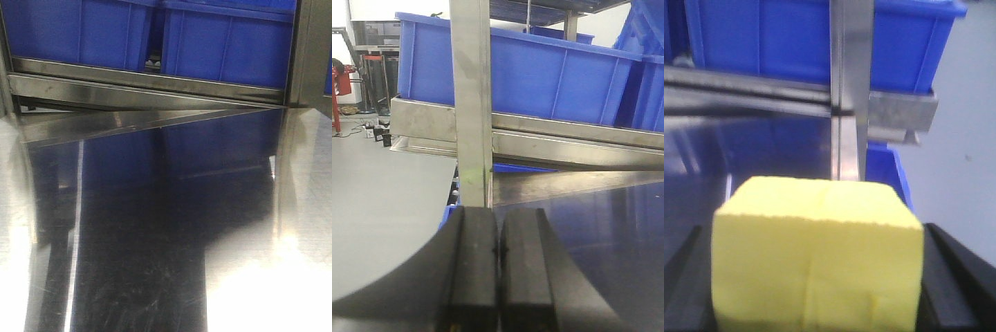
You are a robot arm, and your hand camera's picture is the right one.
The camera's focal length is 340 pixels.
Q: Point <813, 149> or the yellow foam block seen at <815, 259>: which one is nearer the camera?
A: The yellow foam block seen at <815, 259>
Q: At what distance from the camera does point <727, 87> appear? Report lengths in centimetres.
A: 58.9cm
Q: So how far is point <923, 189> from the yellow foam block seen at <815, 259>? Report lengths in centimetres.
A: 143.0cm
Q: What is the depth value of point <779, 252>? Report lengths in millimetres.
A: 80mm
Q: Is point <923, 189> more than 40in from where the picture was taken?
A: Yes
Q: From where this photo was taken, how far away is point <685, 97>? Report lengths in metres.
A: 0.563m
